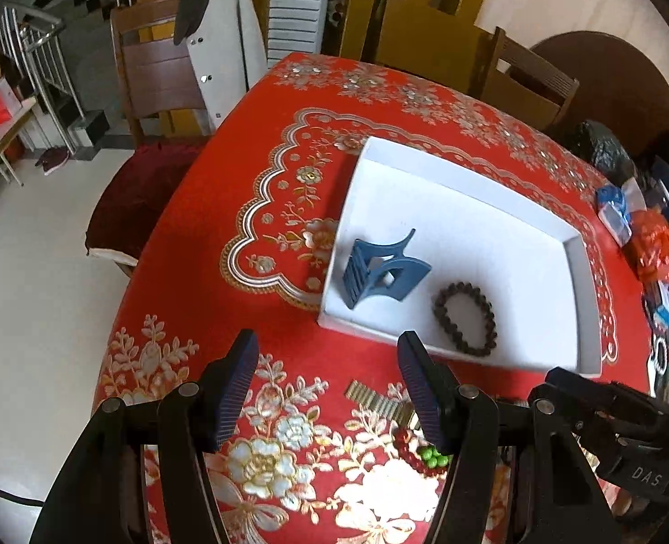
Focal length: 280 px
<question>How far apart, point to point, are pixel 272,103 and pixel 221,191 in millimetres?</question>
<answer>182mm.</answer>
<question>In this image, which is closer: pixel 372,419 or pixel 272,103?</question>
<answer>Pixel 372,419.</answer>
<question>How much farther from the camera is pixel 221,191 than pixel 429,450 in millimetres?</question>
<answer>82mm.</answer>
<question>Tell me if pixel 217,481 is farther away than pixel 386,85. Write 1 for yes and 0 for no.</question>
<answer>0</answer>
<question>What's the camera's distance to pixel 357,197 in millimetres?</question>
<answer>276mm.</answer>
